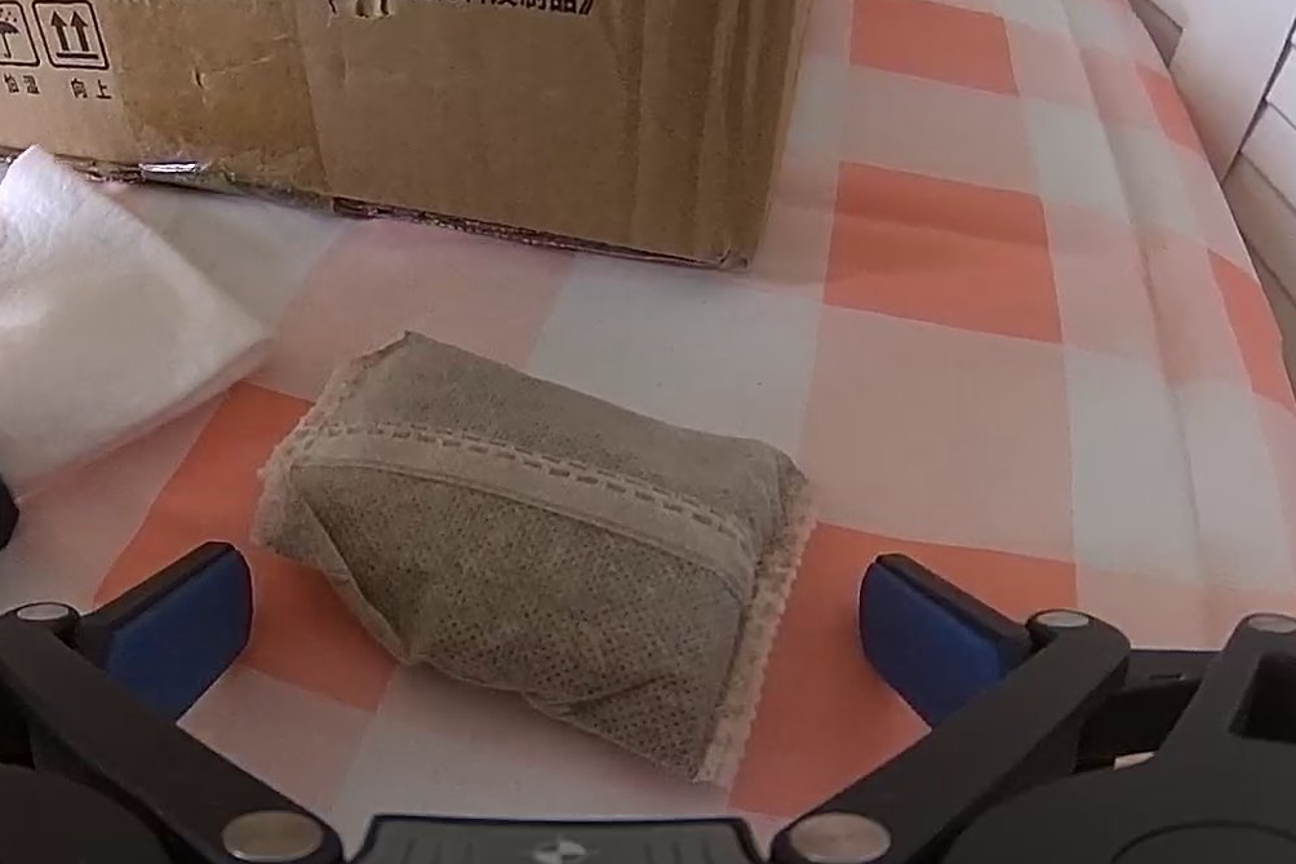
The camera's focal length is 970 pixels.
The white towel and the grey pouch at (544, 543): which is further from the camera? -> I'd go with the white towel.
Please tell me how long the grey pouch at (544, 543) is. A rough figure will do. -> Around 9 centimeters, longest side.
